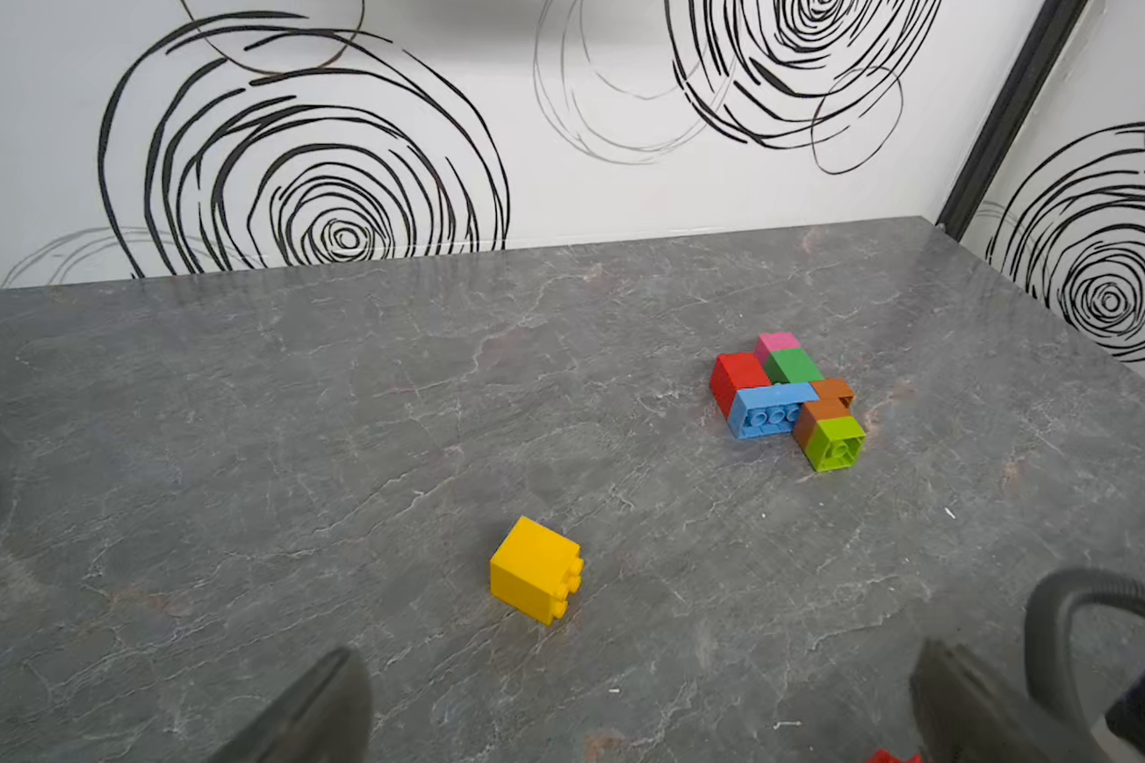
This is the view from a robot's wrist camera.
the yellow brick at [532, 567] width (real) - 4.6 centimetres
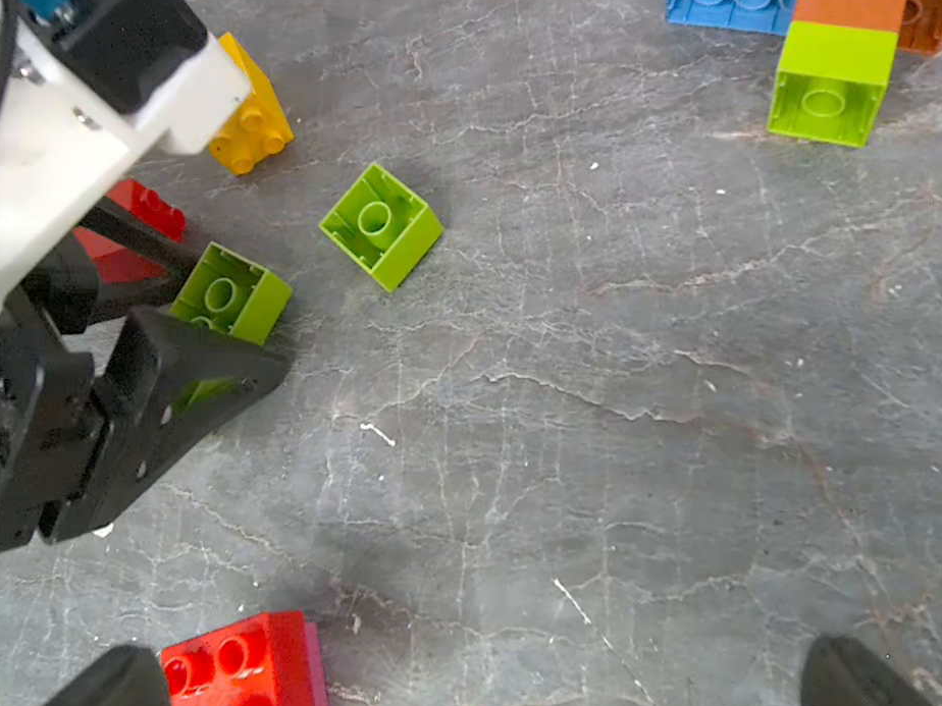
the long lime brick at [832, 77] width (real) - 3.3 centimetres
